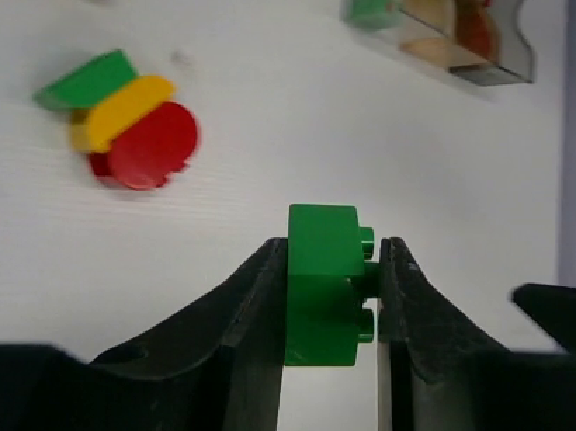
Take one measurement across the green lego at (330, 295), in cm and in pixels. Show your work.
Physical span ≈ 4.1 cm
Edges: (329, 365), (333, 205)
Span in the image = √((333 − 329)² + (365 − 205)²) = 160 px
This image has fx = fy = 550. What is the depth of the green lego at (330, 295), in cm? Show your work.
Depth = focal length × physical span / span in the image = 550 × 4.1 / 160 = 14.1 cm
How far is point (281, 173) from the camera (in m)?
0.432
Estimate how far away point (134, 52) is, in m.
0.346
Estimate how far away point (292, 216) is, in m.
0.144
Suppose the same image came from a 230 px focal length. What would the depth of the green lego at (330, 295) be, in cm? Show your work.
Depth = focal length × physical span / span in the image = 230 × 4.1 / 160 = 5.9 cm
